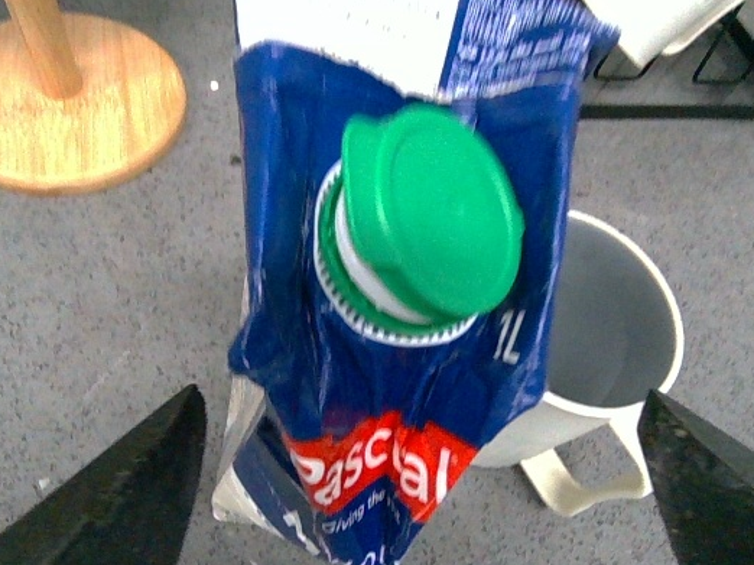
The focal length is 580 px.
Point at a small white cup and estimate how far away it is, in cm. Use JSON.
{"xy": [617, 324], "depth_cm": 23.4}
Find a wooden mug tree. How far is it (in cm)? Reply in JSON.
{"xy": [52, 100], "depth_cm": 31.1}
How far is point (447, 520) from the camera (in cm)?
25.4
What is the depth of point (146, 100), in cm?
32.5
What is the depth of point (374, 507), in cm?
10.4
